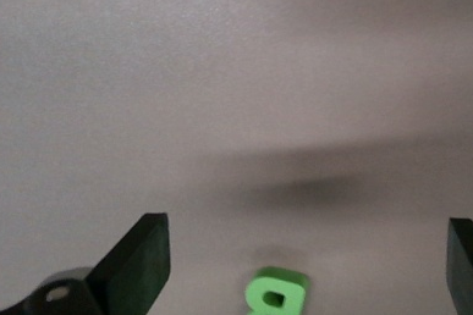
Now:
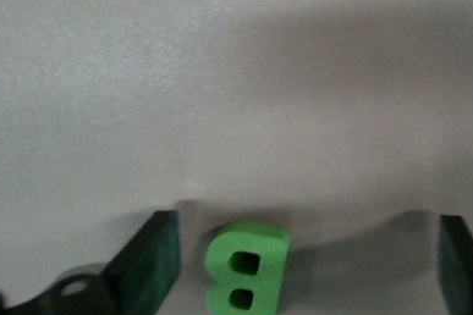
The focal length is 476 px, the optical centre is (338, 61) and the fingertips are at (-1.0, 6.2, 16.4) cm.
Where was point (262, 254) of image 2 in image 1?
[286, 294]
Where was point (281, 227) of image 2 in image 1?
[301, 273]
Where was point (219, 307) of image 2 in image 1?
out of view
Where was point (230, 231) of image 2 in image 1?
[263, 277]
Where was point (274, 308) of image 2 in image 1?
out of view
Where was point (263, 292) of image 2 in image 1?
out of view
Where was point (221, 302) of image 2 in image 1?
out of view
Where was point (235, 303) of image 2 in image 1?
out of view
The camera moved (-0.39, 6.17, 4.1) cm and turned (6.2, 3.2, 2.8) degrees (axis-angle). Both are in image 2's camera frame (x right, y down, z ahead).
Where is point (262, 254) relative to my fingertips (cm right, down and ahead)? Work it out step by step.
Same point in image 1: (286, 294)
Lens distortion: small
With the camera's turn undone = (286, 294) rotated by (-6.2, -3.2, -2.8) degrees = (268, 367)
Shift in y = 367 − 254 = 113 px
Pixels from centre = 367 − 61 = 306 px
Depth = (focal length × move down − pixels from centre × move ahead) / shift = (476 × 6.17 − 306 × 4.1) / 113 = (2936.92 − 1254.6) / 113 = 1682.32 / 113 = 14.9 cm
Right of the camera = (x − centre x) × depth / focal length = (262 − 338) × 14.9 / 476 = -2.4 cm
Down from the camera = (y − centre y) × depth / focal length = (254 − 61) × 14.9 / 476 = 6.0 cm
From the fingertips = (right, down, depth) − fingertips = (-2.4, 6.0, 14.9) − (-1.0, 6.2, 16.4) = (-1.4, -0.2, -1.5) cm
Is that point where the fingertips would close? yes
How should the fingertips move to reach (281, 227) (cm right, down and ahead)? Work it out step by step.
Same point in image 1: (301, 273)
Lens distortion: small
With the camera's turn undone = (301, 273) rotated by (-6.2, -3.2, -2.8) degrees = (284, 342)
Shift in y = 342 − 227 = 115 px
Pixels from centre = 342 − 61 = 281 px
Depth = (focal length × move down − pixels from centre × move ahead) / shift = (476 × 6.17 − 281 × 4.1) / 115 = (2936.92 − 1152.1) / 115 = 1784.82 / 115 = 15.5 cm
Right of the camera = (x − centre x) × depth / focal length = (281 − 338) × 15.5 / 476 = -1.9 cm
Down from the camera = (y − centre y) × depth / focal length = (227 − 61) × 15.5 / 476 = 5.4 cm
From the fingertips = (right, down, depth) − fingertips = (-1.9, 5.4, 15.5) − (-1.0, 6.2, 16.4) = (-0.9, -0.8, -0.9) cm
Is that point where the fingertips would close? yes
